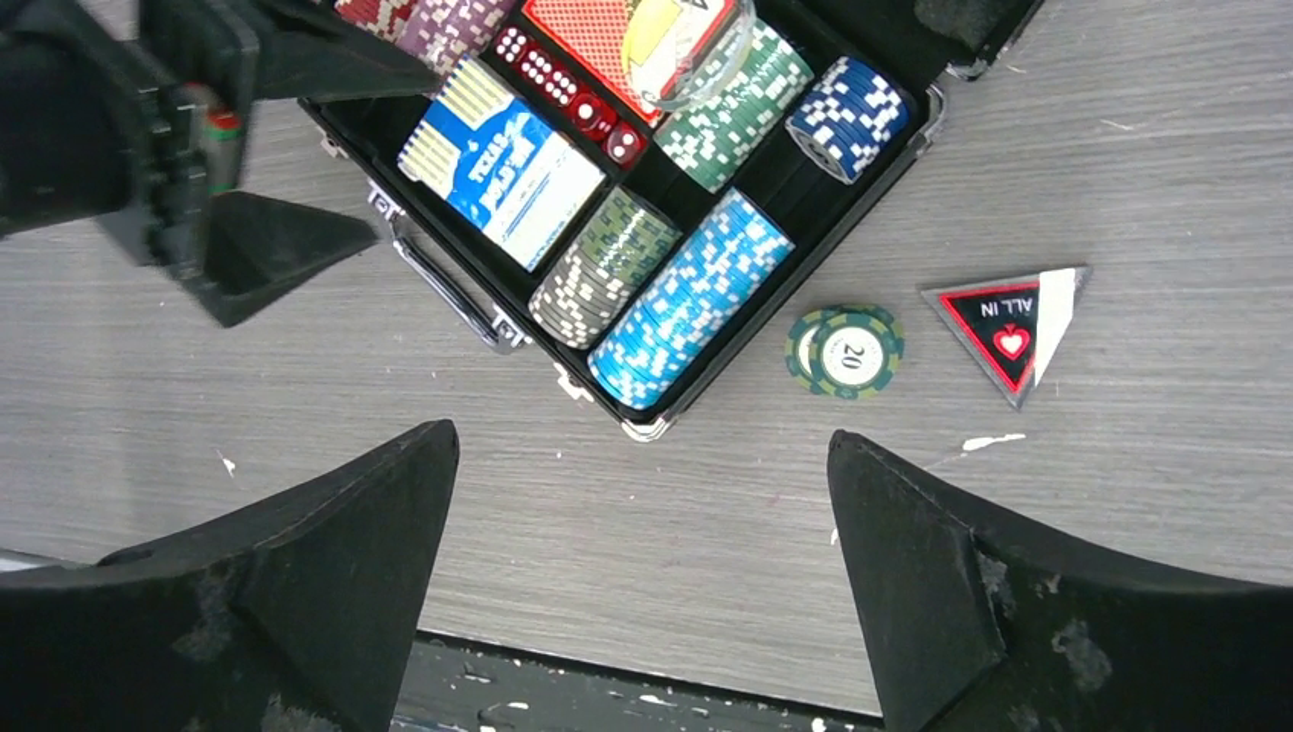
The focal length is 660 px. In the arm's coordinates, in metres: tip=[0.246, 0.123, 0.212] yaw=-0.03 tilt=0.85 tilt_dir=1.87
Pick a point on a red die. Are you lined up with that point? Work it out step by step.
Red die: pixel (621, 145)
Where the gripper would land if lowered vertically: (780, 366)
Error right in the picture: about -0.074 m
Error up in the picture: about 0.108 m
Picture right, in the arm's axes = (cos(yaw), sin(yaw)) = (cos(-0.03), sin(-0.03)) = (1.000, -0.030)
Picture up, in the arm's axes = (-sin(yaw), cos(yaw)) = (0.030, 1.000)
Move = error right * picture right + error up * picture up = -0.074 * (1.000, -0.030) + 0.108 * (0.030, 1.000) = (-0.071, 0.110) m
New position = tip + move = (0.246, 0.123) + (-0.071, 0.110) = (0.175, 0.233) m
Distance to move = sqrt((-0.071)^2 + 0.110^2) = 0.131 m
Lined up (within 0.02 m)? 0.131 >= 0.02, so no
